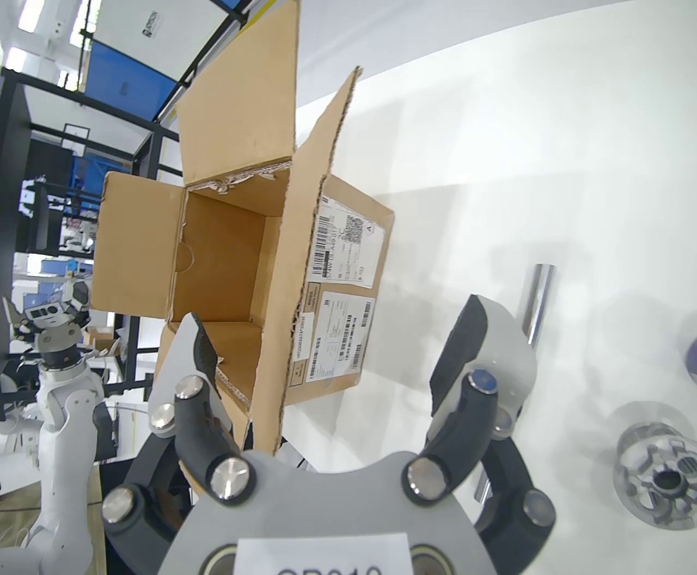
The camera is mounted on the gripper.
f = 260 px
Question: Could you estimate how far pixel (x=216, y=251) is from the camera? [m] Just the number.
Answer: 0.481

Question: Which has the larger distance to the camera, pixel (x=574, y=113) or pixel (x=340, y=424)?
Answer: pixel (x=340, y=424)

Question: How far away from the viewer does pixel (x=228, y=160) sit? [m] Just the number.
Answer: 0.308

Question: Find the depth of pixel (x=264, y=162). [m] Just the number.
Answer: 0.258

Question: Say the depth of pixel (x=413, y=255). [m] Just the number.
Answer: 0.316

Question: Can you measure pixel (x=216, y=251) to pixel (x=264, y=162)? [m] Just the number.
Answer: 0.277

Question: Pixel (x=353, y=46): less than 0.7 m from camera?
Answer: nope

